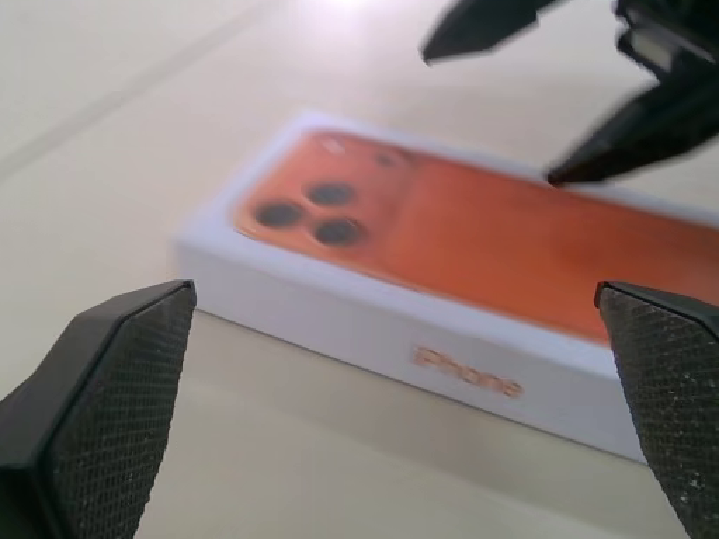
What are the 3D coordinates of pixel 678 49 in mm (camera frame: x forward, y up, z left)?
(184, 74, -107)

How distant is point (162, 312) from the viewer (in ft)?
0.284

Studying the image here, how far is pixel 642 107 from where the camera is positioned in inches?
6.49

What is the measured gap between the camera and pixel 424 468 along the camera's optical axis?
0.491ft

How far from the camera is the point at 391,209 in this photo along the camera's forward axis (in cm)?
17.7

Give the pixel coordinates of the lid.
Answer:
(458, 263)

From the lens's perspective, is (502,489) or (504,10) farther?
(504,10)

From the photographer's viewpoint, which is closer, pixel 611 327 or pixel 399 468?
pixel 611 327

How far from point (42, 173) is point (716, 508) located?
259 mm

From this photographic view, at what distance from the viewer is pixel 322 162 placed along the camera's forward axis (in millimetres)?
197

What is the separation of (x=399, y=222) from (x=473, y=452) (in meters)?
0.070

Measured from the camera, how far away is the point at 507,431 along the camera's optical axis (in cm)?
16.0

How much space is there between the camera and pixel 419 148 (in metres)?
0.211

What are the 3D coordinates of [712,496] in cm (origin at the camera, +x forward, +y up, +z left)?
(7.2, -2.9, -4.5)

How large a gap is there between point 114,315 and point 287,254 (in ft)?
0.275

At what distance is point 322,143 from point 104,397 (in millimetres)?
155

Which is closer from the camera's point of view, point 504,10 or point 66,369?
point 66,369

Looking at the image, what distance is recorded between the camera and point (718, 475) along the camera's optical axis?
0.071 m
